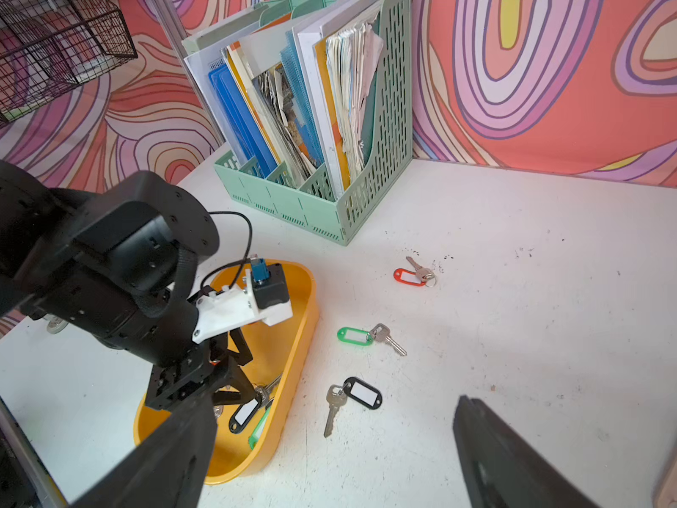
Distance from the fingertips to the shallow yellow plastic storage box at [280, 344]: 325 mm.
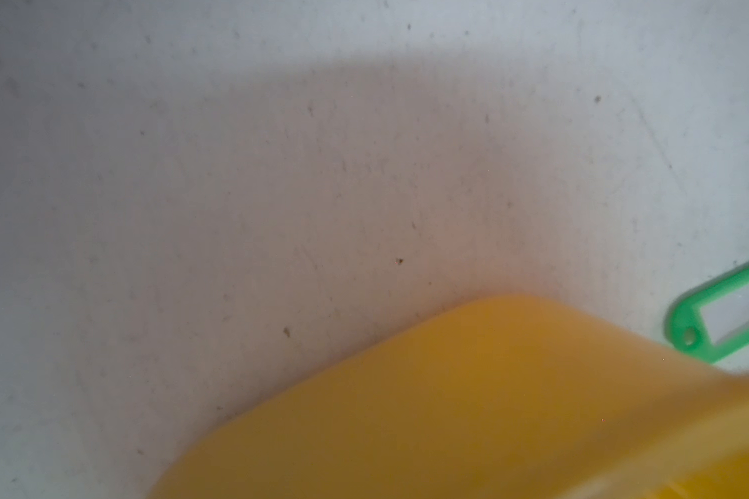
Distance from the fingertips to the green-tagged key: 132 mm.
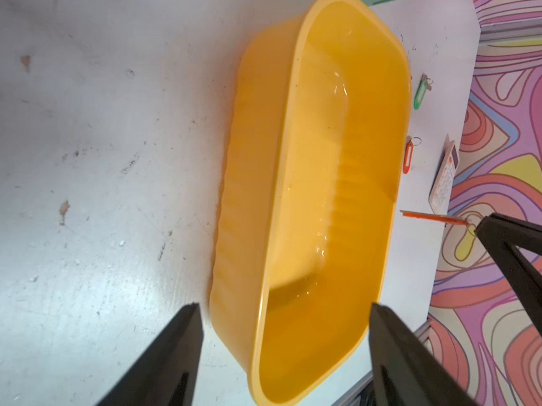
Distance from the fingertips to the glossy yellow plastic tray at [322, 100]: 201 mm.
